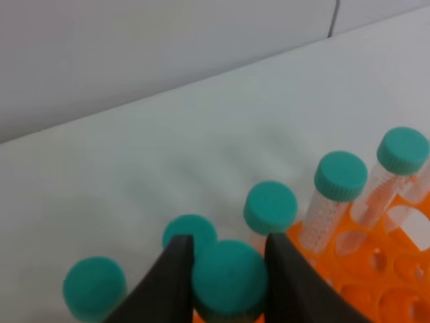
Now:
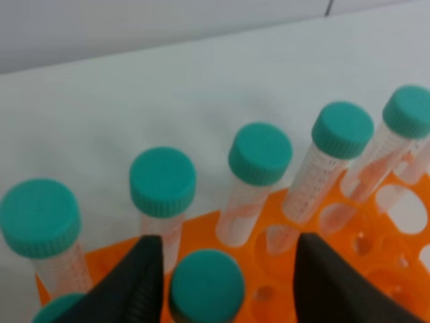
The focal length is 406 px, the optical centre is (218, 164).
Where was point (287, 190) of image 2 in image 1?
[301, 223]
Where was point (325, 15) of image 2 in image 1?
[328, 37]
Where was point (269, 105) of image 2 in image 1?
[281, 132]
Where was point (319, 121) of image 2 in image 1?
[319, 172]
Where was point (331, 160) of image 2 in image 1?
[334, 203]
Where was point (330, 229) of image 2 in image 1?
[346, 250]
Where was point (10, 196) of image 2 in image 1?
[73, 276]
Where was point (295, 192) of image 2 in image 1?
[308, 227]
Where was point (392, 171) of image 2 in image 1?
[397, 194]
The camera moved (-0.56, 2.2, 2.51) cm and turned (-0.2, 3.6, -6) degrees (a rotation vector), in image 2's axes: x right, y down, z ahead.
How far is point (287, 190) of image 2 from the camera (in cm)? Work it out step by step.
Match in image 1: (301, 223)
Lens distortion: small
With the camera's turn undone = (301, 223) rotated by (0.2, -3.6, 6) degrees = (268, 228)
Shift in y = 228 − 190 = 38 px
Pixels from centre = 228 − 164 = 64 px
Depth = (focal length × move down − pixels from centre × move ahead) ÷ shift = (406 × 2.2 − 64 × 2.51) ÷ 38 = (893.2 − 160.64) ÷ 38 = 732.56 ÷ 38 = 19.3 cm
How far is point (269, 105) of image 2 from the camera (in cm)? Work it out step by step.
Match in image 1: (281, 132)
Lens distortion: small
With the camera's turn undone = (281, 132) rotated by (0.2, -3.6, 6) degrees = (258, 136)
Shift in y = 136 − 105 = 31 px
Pixels from centre = 136 − 164 = -28 px
Depth = (focal length × move down − pixels from centre × move ahead) ÷ shift = (406 × 2.2 − (-28) × 2.51) ÷ 31 = (893.2 − (-70.28)) ÷ 31 = 963.48 ÷ 31 = 31.1 cm
